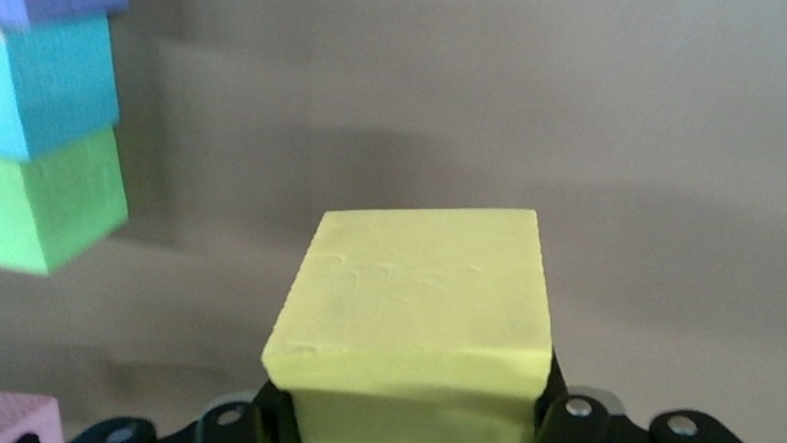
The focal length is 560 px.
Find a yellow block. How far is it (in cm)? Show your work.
Pixel: (408, 348)
Edge pixels: (264, 351), (551, 351)
Size in the image = 551 - 264 = 287 px
Actual size ≈ 6.2 cm
Depth = focal length * actual size / size in the image = 560 * 6.2 / 287 = 12.1 cm
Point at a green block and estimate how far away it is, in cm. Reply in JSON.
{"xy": [62, 198], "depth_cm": 27.6}
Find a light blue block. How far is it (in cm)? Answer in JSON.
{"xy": [56, 81], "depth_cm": 25.8}
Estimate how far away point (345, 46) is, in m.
0.27
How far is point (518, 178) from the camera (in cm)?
28.5
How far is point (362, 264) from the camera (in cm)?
14.9
